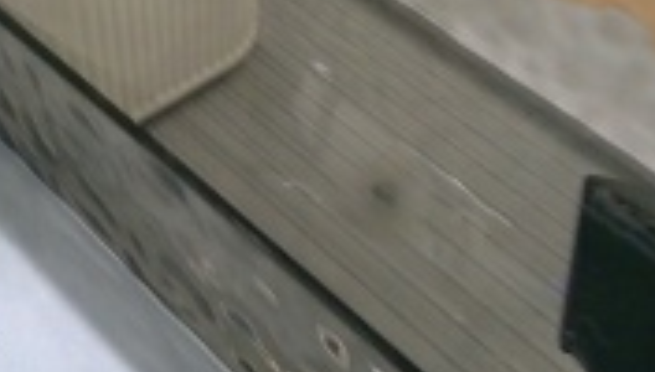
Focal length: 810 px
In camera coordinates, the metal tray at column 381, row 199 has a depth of 261 mm.
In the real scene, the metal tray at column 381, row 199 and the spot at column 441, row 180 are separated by 21 mm, point to point.
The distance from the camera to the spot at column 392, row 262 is 249 mm.
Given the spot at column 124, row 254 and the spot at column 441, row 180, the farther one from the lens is the spot at column 441, row 180.
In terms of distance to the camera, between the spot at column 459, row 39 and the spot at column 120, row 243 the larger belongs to the spot at column 459, row 39.
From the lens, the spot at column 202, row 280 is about 193 mm away.
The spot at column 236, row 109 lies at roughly 275 mm from the camera.
